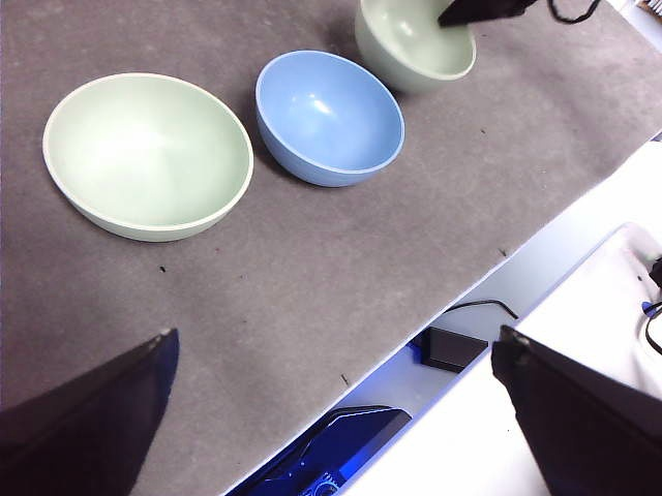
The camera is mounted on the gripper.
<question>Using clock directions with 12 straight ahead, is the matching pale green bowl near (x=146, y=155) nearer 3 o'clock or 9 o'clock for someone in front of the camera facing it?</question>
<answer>3 o'clock</answer>
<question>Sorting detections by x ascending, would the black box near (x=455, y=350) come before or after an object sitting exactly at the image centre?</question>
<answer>after</answer>
